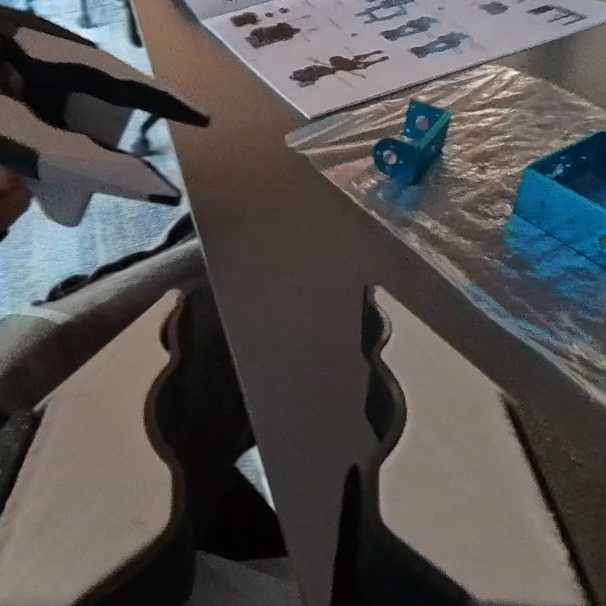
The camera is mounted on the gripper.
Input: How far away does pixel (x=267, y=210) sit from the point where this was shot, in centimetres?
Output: 30 centimetres
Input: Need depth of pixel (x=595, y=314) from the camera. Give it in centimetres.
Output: 23 centimetres
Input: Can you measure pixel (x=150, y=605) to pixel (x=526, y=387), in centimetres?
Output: 18 centimetres
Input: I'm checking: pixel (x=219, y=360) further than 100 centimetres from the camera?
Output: no
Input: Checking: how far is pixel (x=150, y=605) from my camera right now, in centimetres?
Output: 7 centimetres
